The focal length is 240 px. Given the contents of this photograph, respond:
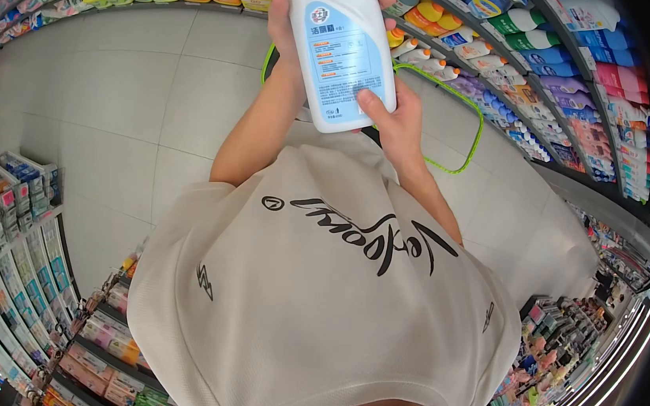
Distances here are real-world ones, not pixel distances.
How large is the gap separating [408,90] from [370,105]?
61 millimetres

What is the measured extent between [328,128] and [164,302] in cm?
22.9

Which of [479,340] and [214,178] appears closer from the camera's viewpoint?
[479,340]

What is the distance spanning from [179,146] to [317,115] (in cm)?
144.4

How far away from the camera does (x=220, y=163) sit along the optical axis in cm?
33.7

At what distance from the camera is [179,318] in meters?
0.133

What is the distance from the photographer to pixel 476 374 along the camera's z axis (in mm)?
145

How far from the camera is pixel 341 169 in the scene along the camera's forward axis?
340 millimetres

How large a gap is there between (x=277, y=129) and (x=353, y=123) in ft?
0.378

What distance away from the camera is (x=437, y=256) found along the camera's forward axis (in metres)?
0.231

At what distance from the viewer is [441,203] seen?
355 mm

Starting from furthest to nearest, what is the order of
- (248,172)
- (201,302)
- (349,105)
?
(248,172) → (349,105) → (201,302)

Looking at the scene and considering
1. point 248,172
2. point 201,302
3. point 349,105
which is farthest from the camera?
point 248,172

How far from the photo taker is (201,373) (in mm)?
118

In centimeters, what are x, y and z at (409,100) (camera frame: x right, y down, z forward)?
(9.8, -11.6, 24.6)

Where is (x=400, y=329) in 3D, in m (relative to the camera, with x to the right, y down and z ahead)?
(0.057, 0.091, 0.154)

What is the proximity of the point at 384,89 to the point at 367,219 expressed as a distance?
144 mm

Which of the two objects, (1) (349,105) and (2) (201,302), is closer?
(2) (201,302)

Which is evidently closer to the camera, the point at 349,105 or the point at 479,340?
the point at 479,340

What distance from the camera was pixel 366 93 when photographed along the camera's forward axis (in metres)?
0.220

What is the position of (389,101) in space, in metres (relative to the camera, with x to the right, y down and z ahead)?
(0.074, -0.113, 0.247)

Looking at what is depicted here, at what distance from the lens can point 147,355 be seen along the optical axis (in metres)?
0.124

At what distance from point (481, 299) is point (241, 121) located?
1.236ft
